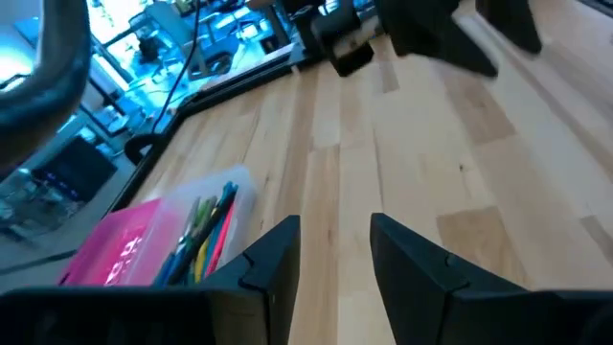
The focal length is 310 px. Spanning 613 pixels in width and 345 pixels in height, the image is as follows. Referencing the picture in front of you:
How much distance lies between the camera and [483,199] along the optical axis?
10.06 inches

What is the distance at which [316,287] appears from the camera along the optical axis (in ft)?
0.871

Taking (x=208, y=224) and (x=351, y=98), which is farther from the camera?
(x=351, y=98)

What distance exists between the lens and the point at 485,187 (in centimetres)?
26.3

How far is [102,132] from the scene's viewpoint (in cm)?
334.7

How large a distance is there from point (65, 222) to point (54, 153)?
67.9 centimetres

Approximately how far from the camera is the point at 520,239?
0.220 m

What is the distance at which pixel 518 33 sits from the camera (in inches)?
7.00

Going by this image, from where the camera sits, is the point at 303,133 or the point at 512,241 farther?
the point at 303,133

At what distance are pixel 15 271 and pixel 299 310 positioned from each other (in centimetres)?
357.7

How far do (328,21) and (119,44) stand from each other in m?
4.259

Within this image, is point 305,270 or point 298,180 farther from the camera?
point 298,180

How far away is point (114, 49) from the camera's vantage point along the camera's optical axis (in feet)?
11.724

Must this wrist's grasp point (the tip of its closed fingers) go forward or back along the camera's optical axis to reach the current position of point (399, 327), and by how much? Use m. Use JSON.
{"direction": "back", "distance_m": 0.029}

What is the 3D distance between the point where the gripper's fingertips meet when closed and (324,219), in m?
0.210

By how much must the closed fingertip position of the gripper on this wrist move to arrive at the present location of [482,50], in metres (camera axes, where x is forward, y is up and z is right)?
(0.071, 0.093, 0.092)

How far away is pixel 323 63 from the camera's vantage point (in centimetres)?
61.7

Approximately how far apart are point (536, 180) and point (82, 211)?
12.113 feet

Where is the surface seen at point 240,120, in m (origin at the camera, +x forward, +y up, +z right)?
(0.599, 0.108, -0.130)

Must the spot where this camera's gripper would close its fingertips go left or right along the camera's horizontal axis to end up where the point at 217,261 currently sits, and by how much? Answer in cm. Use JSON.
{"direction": "left", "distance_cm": 10.0}

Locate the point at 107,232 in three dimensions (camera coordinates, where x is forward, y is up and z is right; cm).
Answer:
(46.5, -8.5, -30.4)

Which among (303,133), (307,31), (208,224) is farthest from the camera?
(307,31)

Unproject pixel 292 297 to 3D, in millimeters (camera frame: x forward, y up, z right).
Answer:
(87, -34, -4)

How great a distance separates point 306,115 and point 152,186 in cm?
31.1

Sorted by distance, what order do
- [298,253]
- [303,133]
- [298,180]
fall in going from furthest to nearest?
[303,133]
[298,180]
[298,253]

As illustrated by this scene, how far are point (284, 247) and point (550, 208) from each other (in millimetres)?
237

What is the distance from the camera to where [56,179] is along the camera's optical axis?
113.27 inches
